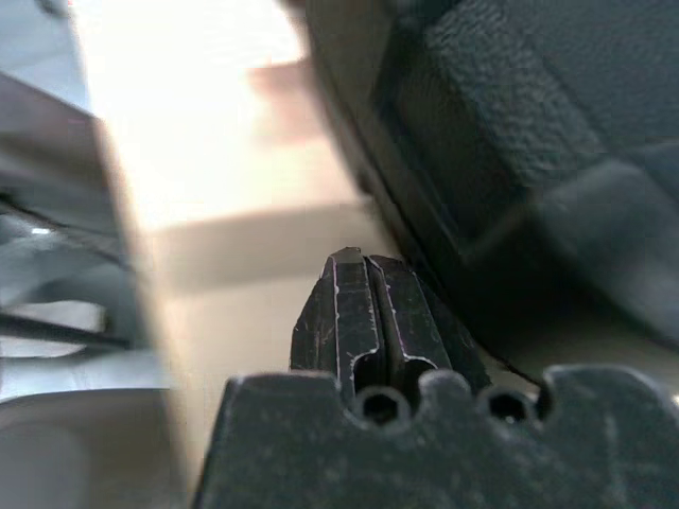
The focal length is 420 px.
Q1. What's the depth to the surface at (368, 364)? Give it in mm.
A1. 61 mm

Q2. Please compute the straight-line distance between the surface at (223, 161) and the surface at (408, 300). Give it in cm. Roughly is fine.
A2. 8 cm

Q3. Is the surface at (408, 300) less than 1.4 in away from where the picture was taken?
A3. no

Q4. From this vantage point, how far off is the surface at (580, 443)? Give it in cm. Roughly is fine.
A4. 5 cm

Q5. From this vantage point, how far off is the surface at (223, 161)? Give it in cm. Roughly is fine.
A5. 13 cm

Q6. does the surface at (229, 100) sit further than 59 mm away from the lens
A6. yes

